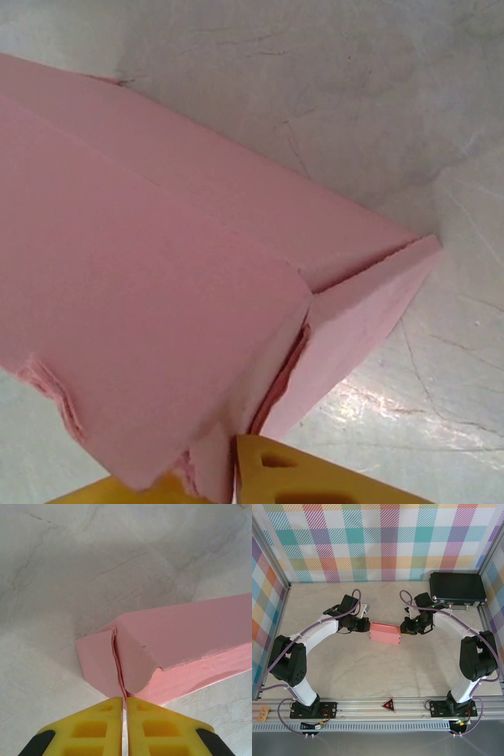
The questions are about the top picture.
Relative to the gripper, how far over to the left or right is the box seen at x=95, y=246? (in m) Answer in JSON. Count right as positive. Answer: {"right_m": -0.024}
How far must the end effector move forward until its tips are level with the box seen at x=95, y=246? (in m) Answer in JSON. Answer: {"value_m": 0.015}
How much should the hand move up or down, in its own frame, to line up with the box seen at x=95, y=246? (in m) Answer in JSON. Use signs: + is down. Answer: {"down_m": -0.037}
